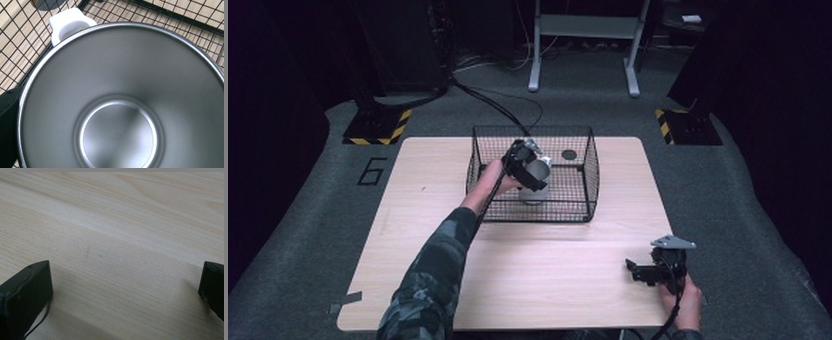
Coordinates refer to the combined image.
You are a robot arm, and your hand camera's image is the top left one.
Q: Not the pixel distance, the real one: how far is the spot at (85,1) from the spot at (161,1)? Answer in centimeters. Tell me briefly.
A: 9.4 centimetres
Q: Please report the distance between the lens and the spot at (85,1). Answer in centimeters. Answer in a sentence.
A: Its depth is about 23.3 centimetres.
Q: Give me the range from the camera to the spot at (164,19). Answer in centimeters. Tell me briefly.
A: About 22.5 centimetres from the camera.
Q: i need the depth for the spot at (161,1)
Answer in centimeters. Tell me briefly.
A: Around 23.6 centimetres.
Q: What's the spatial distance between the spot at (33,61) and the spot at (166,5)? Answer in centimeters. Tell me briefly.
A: Close to 17.2 centimetres.
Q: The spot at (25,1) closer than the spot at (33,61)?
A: No.
